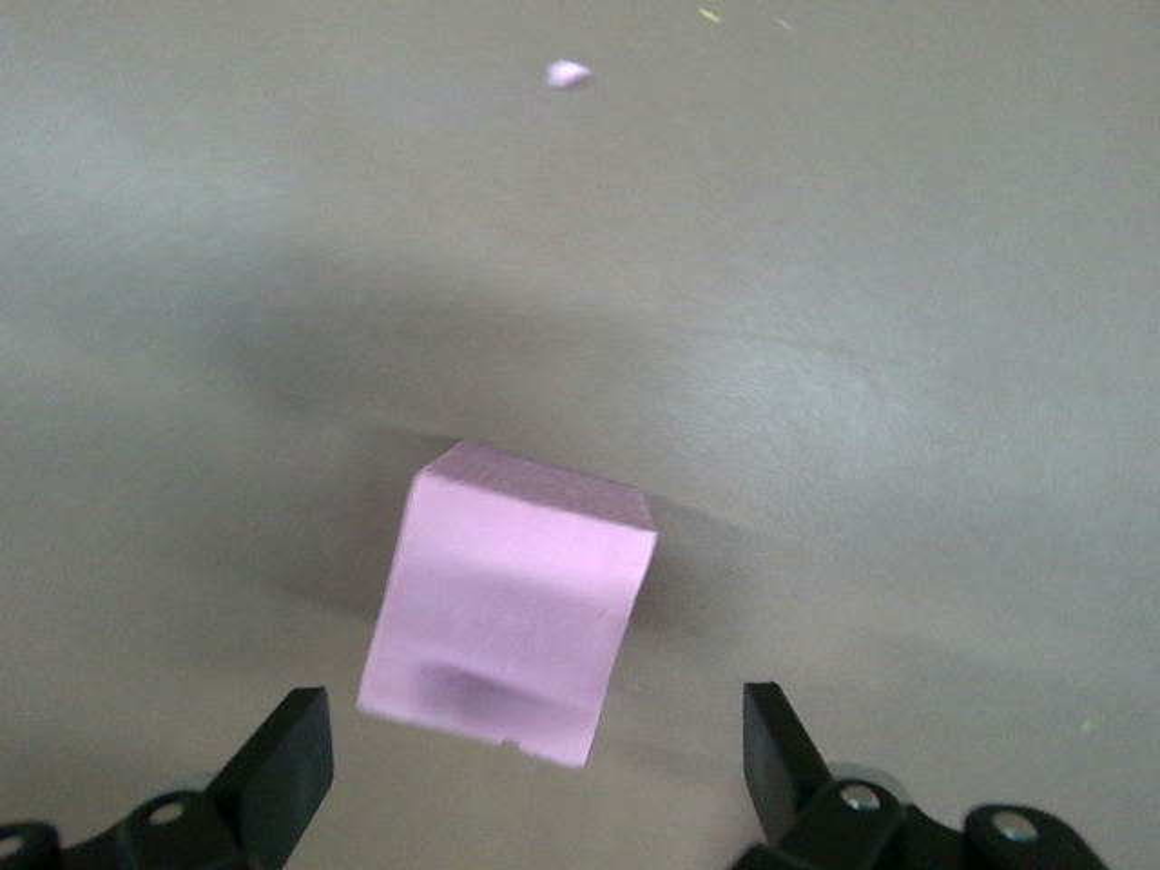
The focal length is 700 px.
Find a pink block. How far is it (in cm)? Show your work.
Location: (521, 553)
Endpoints: (393, 570), (624, 631)
Size in the image = sqrt((624 - 393)^2 + (631 - 570)^2) = 239 px
Actual size: about 5.8 cm
Distance from the camera = focal length * actual size / size in the image = 700 * 5.8 / 239 = 17.0 cm
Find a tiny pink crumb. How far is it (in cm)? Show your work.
Location: (566, 73)
Endpoints: (546, 74), (591, 74)
Size in the image = 591 - 546 = 45 px
Actual size: about 1.4 cm
Distance from the camera = focal length * actual size / size in the image = 700 * 1.4 / 45 = 21.8 cm
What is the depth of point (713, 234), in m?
0.217
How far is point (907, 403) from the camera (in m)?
0.222
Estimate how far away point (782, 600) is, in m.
0.229
